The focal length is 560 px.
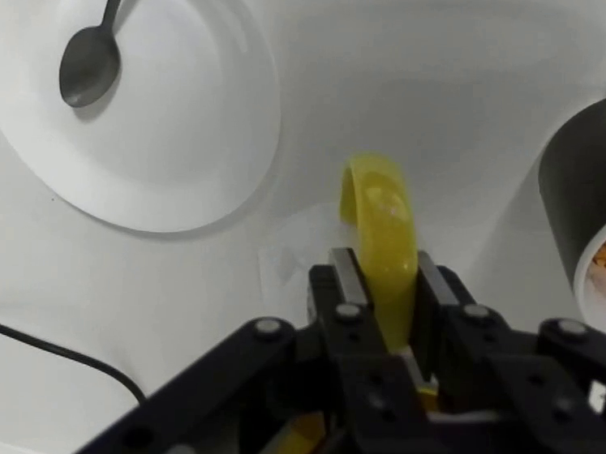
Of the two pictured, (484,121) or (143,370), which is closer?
(484,121)

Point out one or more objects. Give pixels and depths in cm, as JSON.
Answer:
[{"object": "yellow handle", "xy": [385, 236], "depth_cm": 15.7}]

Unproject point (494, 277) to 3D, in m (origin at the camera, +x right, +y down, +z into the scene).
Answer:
(0.120, 0.032, 0.357)

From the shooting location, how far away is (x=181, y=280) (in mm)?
407

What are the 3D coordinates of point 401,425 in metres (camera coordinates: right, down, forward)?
(0.015, 0.031, 0.088)

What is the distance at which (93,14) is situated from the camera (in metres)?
0.30

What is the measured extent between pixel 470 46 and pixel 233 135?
138mm

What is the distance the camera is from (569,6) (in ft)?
0.88

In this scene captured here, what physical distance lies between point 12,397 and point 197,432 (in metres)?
0.53

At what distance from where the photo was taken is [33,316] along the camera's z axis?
1.510 feet

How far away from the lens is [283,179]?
1.131ft

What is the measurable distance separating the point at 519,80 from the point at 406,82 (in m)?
0.06

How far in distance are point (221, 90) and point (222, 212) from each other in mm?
77

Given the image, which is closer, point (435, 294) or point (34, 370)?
point (435, 294)

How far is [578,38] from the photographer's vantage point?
27.4 cm

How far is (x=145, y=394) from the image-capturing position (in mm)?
489

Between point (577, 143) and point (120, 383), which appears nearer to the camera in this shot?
point (577, 143)

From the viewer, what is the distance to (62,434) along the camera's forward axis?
55.1 cm
